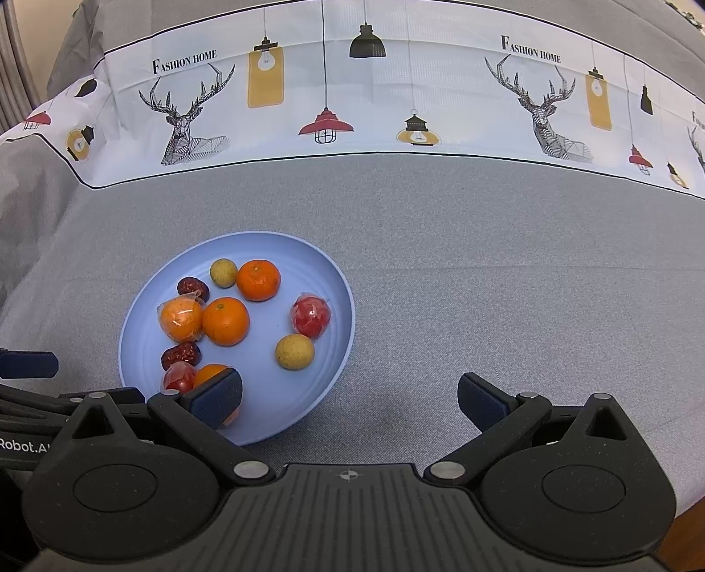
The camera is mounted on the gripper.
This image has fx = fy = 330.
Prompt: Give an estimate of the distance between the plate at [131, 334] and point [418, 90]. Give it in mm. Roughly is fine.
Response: 514 mm

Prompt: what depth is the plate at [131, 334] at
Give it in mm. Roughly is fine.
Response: 244 mm

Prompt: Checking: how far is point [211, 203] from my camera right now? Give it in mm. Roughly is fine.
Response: 385 mm

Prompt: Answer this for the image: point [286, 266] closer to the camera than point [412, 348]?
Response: no

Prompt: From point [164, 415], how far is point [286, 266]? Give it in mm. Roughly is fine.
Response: 232 mm

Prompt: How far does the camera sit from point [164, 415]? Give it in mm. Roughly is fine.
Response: 73 mm

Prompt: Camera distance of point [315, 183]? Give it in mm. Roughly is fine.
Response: 398 mm

